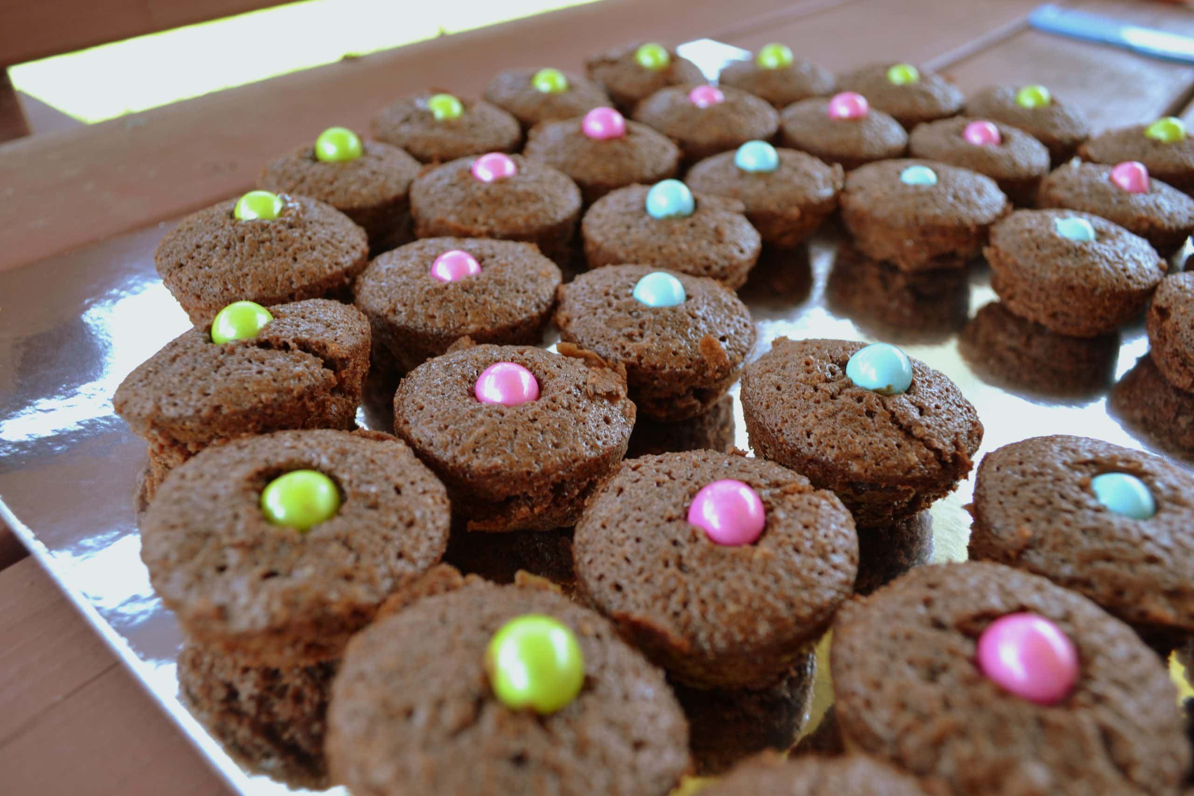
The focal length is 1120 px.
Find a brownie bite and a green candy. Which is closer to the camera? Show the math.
Brownie bite: pixel (715, 566), depth ~ 15.1 cm
Green candy: pixel (535, 664), depth ~ 12.9 cm
Depths: 12.9 < 15.1
Closer: green candy
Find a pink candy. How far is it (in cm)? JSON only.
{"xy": [1030, 658], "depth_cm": 13.1}
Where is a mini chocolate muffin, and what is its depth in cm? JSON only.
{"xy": [282, 561], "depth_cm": 14.5}
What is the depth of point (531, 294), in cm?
21.0
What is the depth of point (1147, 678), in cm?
13.4
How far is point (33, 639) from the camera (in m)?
0.168
